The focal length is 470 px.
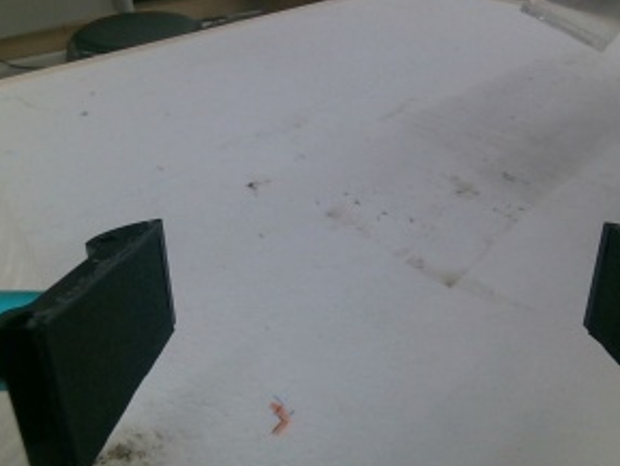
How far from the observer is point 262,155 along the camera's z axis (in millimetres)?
283

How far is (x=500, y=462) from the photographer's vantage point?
13.9cm

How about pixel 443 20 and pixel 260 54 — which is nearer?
pixel 260 54

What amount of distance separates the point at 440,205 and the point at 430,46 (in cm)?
25.9

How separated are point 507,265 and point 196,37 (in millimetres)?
379

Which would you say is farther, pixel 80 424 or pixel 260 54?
pixel 260 54

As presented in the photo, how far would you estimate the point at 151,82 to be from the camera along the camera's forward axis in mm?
371

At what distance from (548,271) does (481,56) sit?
284 millimetres

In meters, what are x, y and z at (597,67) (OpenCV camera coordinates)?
(0.257, -0.148, 0.400)

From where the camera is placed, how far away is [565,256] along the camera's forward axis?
209 mm

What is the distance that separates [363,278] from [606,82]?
1.031 ft

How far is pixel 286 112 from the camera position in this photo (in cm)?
32.7

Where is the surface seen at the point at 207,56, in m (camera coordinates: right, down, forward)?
(-0.090, -0.155, 0.416)

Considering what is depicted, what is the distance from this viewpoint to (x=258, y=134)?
0.304 m

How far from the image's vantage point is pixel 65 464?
0.212 ft

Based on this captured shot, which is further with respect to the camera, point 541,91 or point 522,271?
point 541,91

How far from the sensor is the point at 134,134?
0.305 meters
